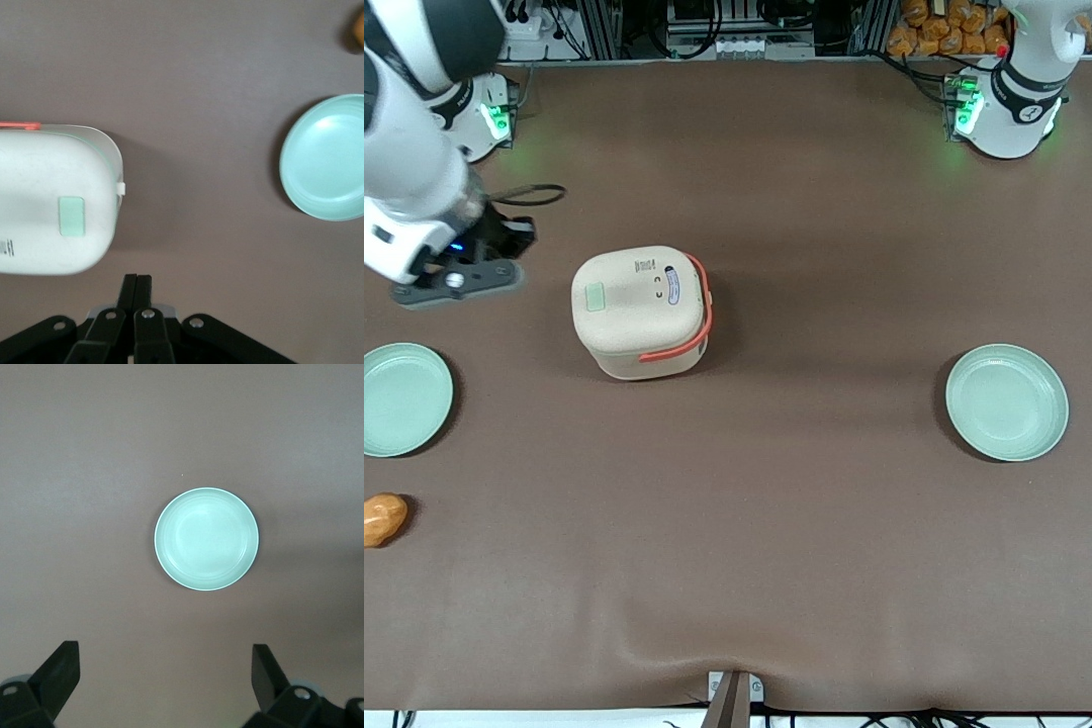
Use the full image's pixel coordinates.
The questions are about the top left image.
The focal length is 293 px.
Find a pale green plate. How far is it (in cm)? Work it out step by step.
Pixel: (340, 157)
Endpoints: (338, 96), (338, 221)
Apparent size = 221 - 96 = 125 px
Actual size: about 20.0 cm
Distance = focal length * actual size / apparent size = 293 * 20.0 / 125 = 46.9 cm
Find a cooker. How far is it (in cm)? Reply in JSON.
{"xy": [27, 196], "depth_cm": 29.5}
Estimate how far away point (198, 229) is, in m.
0.505
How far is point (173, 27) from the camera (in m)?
0.421
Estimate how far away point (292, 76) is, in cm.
43.9
